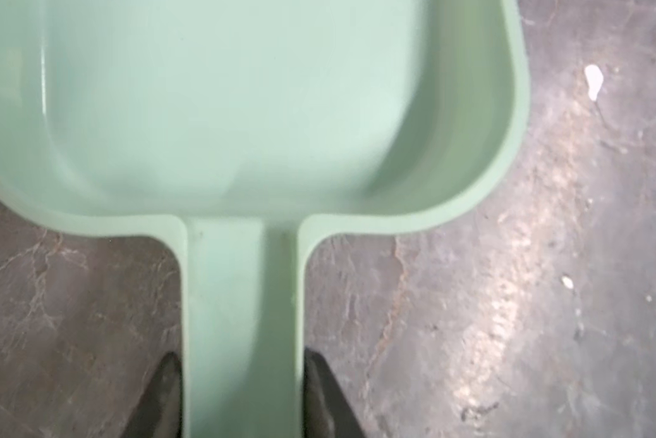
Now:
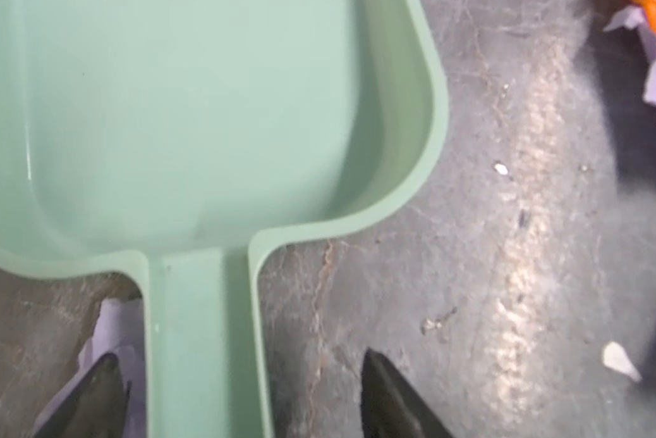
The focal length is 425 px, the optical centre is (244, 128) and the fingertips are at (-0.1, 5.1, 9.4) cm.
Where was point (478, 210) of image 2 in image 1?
[538, 318]
